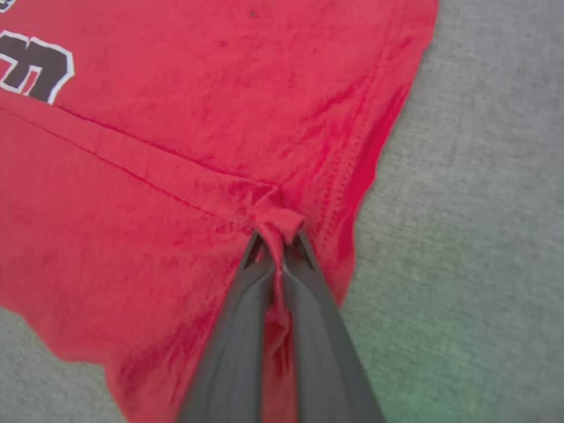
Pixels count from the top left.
the spot at (x=500, y=104) depth	10.6 centimetres
hem (x, y)	(x=363, y=164)
